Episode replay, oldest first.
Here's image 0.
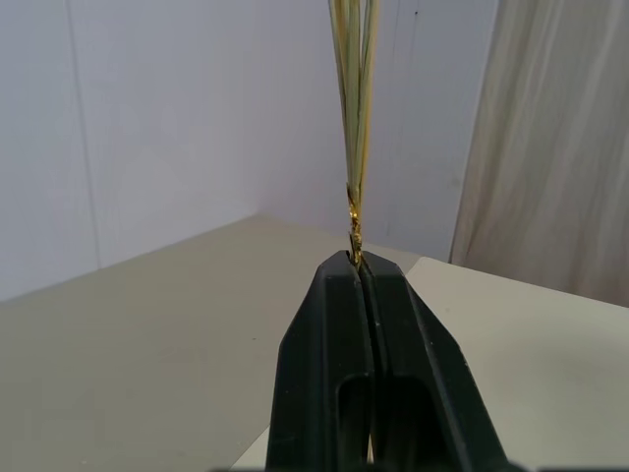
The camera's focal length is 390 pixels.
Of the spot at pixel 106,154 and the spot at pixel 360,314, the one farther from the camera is the spot at pixel 106,154.
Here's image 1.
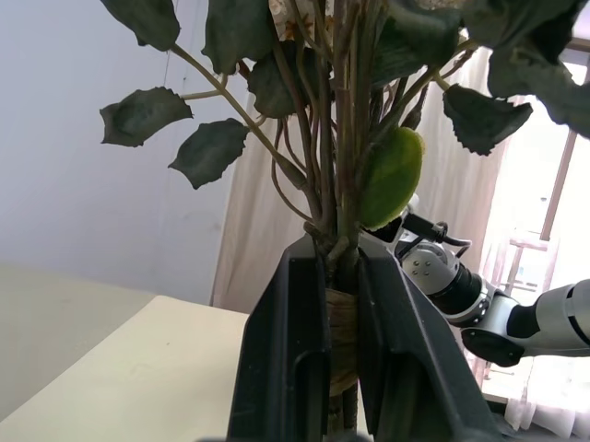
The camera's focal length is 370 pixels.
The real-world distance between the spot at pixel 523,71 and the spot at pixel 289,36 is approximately 55 mm.
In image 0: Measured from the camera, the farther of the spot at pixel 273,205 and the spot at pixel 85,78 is the spot at pixel 273,205.
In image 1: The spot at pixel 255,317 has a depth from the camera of 72 mm.
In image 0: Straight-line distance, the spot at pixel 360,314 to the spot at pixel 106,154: 592 mm.
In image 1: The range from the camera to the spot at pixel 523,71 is 80 mm.
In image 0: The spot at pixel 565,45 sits 1247 mm from the camera.
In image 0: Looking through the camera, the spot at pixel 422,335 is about 65 mm away.
